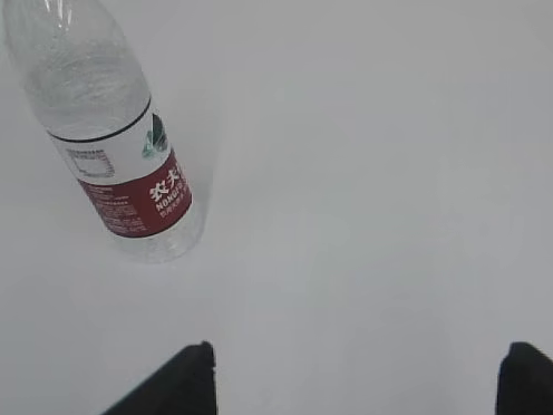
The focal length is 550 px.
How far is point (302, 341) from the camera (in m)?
0.36
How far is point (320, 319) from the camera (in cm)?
37.3
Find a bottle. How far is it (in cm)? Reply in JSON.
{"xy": [79, 71], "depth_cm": 28.1}
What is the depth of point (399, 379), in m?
0.35
